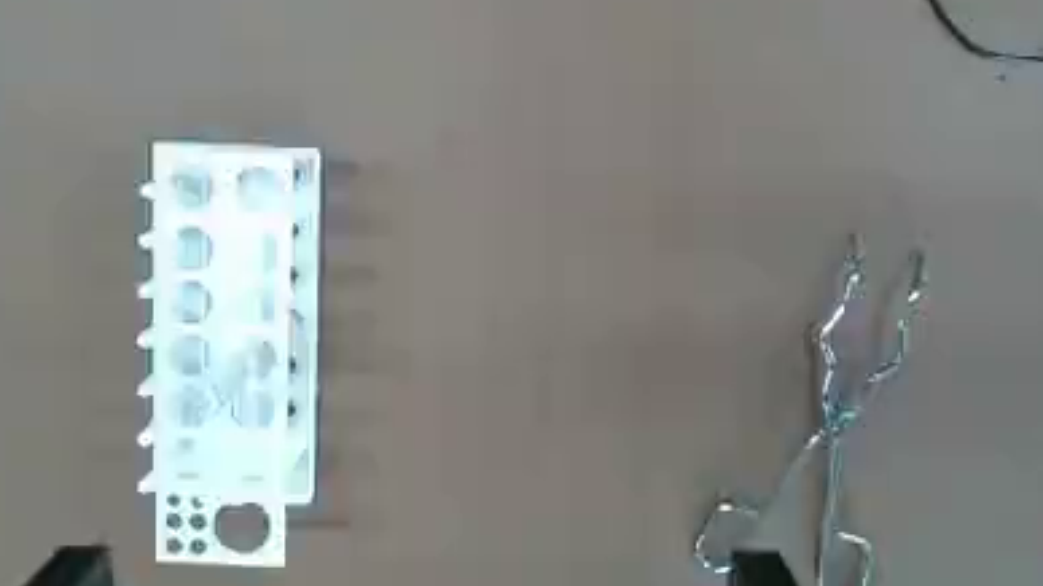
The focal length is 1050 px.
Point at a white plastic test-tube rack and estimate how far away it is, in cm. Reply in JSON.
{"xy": [235, 358], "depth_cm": 54.5}
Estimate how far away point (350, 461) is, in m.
0.65
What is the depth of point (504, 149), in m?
0.63
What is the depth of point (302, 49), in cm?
62.3
